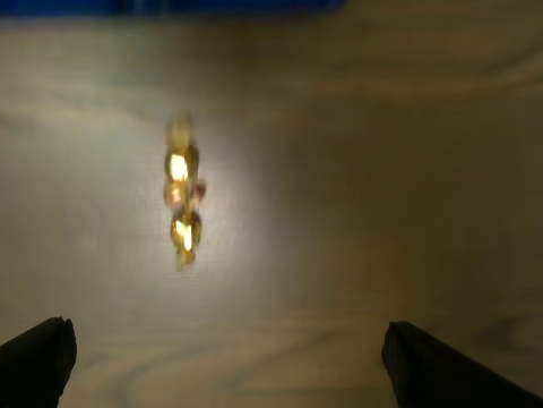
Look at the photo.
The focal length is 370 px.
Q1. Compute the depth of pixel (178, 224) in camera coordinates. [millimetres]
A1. Estimated at 264 millimetres.

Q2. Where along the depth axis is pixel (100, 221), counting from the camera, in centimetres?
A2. About 25.6 centimetres.

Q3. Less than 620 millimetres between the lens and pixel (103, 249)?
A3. Yes

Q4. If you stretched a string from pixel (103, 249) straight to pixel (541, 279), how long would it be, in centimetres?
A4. Around 35.7 centimetres, point to point.

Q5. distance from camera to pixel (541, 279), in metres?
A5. It's roughly 0.333 metres from the lens.

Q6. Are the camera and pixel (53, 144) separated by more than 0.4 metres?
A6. No

